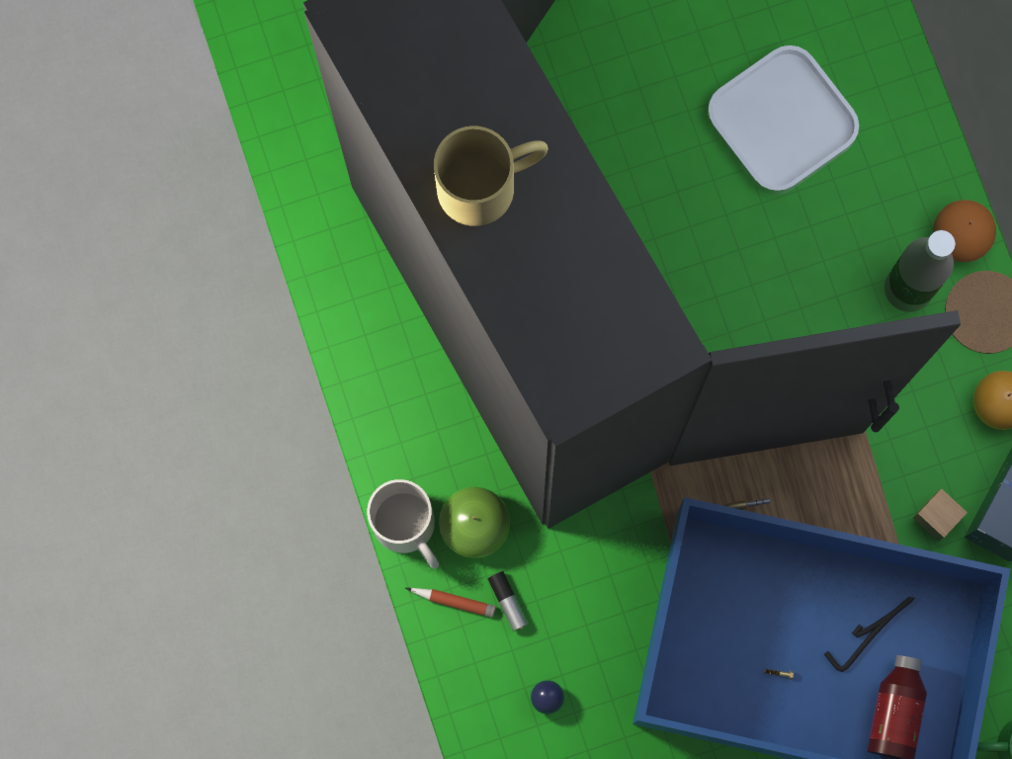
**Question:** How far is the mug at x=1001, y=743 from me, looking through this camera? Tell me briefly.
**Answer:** Around 2.74 meters.

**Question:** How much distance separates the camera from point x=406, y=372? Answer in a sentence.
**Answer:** It's 2.89 meters away.

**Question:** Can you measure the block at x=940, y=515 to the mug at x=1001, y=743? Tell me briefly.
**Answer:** 0.27 meters

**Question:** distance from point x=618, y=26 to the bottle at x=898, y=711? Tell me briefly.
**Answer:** Straight line: 0.91 meters.

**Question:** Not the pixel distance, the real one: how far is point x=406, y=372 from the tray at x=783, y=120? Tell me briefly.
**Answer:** Looks like 0.56 meters.

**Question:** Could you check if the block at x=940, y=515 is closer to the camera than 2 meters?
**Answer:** no

